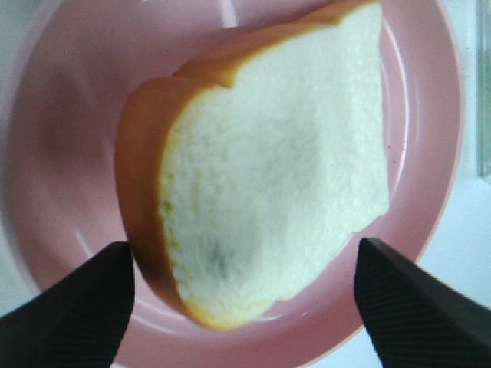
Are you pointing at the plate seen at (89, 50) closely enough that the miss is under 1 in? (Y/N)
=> N
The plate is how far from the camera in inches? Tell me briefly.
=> Estimated at 5 in.
